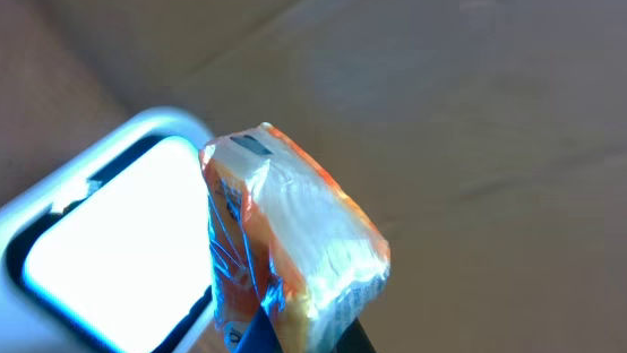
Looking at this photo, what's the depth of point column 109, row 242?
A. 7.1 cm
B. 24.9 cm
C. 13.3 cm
C
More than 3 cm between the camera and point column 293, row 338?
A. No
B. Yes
B
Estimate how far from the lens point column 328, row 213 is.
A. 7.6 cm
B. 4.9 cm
A
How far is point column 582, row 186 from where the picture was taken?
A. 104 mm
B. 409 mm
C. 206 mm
C
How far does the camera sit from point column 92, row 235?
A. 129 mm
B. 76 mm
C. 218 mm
A
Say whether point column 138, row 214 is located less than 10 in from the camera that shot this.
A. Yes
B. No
A
